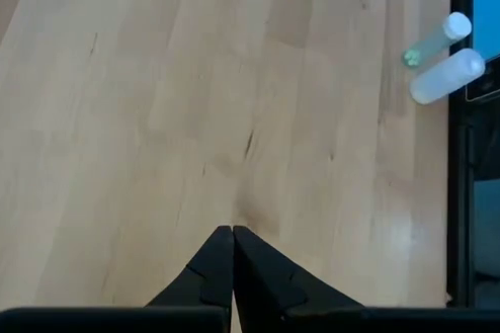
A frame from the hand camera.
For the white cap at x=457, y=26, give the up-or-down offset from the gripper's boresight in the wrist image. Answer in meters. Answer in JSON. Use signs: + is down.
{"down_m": -0.094}

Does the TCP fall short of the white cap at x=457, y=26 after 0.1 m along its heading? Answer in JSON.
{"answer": true}

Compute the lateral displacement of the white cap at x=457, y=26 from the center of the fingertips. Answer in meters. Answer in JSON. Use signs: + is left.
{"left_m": -0.245}

